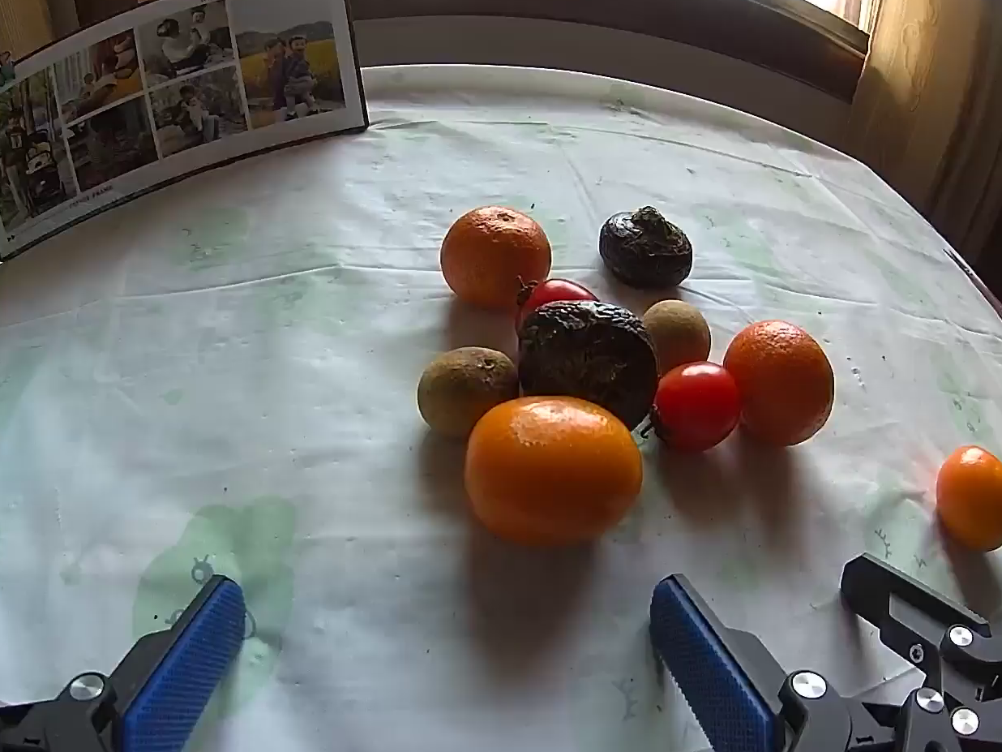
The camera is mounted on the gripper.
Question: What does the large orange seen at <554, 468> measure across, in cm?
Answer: Approximately 3.9 centimeters

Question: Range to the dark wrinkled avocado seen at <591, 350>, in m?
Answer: Approximately 0.116 meters

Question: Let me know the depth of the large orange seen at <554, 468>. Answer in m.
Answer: Approximately 0.100 meters

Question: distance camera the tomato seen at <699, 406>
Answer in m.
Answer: Approximately 0.124 meters

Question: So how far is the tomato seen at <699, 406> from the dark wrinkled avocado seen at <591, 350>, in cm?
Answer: Approximately 3.7 centimeters

